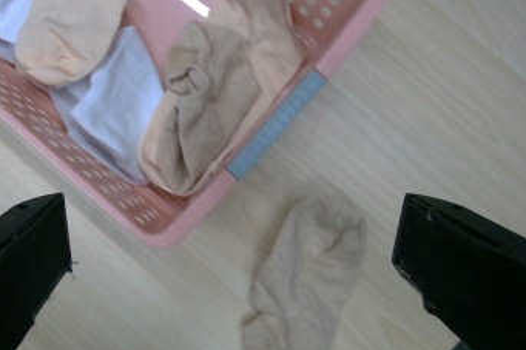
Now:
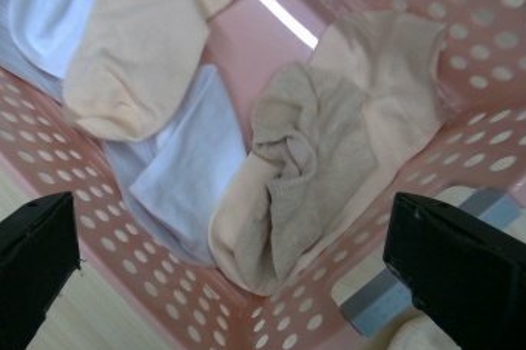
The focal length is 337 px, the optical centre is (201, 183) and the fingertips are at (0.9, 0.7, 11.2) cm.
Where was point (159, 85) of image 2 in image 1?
[90, 39]
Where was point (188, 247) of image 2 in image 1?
[122, 162]
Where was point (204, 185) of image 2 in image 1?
[132, 116]
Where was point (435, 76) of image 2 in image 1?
[291, 22]
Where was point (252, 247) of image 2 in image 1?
[167, 150]
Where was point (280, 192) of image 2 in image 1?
[183, 103]
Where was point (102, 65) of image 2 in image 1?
[46, 28]
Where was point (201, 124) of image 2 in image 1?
[125, 66]
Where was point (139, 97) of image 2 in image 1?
[75, 49]
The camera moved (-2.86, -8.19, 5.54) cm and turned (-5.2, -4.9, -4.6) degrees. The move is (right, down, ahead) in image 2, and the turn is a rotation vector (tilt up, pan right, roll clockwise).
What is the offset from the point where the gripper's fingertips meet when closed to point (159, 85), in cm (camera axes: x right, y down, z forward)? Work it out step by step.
In image 1: (90, 39)
Lens distortion: small
With the camera's turn undone = (90, 39) rotated by (5.2, 4.9, 4.6) degrees = (130, -2)
Shift in y = -2 - 85 = -87 px
Pixels from centre = -2 - 183 = -185 px
Depth = (focal length * move down - pixels from centre * move ahead) / shift = (337 * (-8.19) - (-185) * 5.54) / (-87) = (-2760.03 - (-1024.9)) / (-87) = -1735.13 / (-87) = 19.9 cm
Right of the camera = (x - centre x) * depth / focal length = (159 - 201) * 19.9 / 337 = -2.5 cm
Down from the camera = (y - centre y) * depth / focal length = (85 - 183) * 19.9 / 337 = -5.8 cm
Offset = (right, down, depth) - fingertips = (-2.5, -5.8, 19.9) - (0.9, 0.7, 11.2) = (-3.4, -6.5, 8.7) cm
Would the fingertips close on that exact spot? no
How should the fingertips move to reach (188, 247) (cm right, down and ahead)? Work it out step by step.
In image 1: (122, 162)
Lens distortion: small
With the camera's turn undone = (122, 162) rotated by (5.2, 4.9, 4.6) degrees = (154, 127)
Shift in y = 127 - 247 = -120 px
Pixels from centre = 127 - 183 = -56 px
Depth = (focal length * move down - pixels from centre * move ahead) / shift = (337 * (-8.19) - (-56) * 5.54) / (-120) = (-2760.03 - (-310.24)) / (-120) = -2449.79 / (-120) = 20.4 cm
Right of the camera = (x - centre x) * depth / focal length = (188 - 201) * 20.4 / 337 = -0.8 cm
Down from the camera = (y - centre y) * depth / focal length = (247 - 183) * 20.4 / 337 = 3.9 cm
Offset = (right, down, depth) - fingertips = (-0.8, 3.9, 20.4) - (0.9, 0.7, 11.2) = (-1.7, 3.2, 9.2) cm
Would the fingertips close on that exact spot? no
